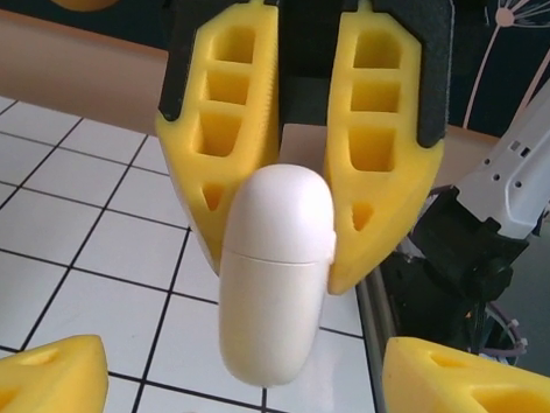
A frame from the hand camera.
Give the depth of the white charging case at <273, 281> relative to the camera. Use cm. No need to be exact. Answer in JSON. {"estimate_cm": 9}
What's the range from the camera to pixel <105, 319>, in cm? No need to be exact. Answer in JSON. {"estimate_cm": 40}
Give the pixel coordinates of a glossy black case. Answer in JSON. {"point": null}
